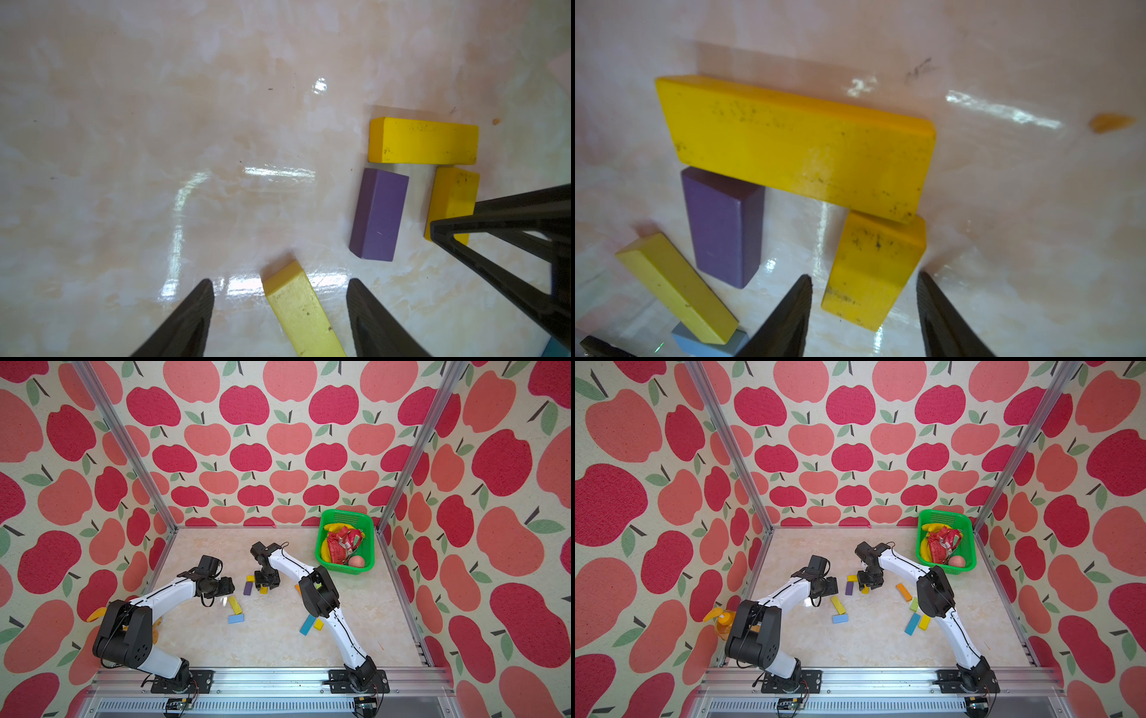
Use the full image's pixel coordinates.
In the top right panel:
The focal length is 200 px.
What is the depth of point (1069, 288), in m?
0.085
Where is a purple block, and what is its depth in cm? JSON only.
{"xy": [720, 225], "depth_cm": 8.9}
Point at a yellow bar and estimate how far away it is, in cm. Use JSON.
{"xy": [797, 145], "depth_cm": 6.4}
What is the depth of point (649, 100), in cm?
9.1
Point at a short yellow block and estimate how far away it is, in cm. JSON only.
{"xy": [874, 265], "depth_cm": 7.9}
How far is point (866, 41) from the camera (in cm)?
6.3
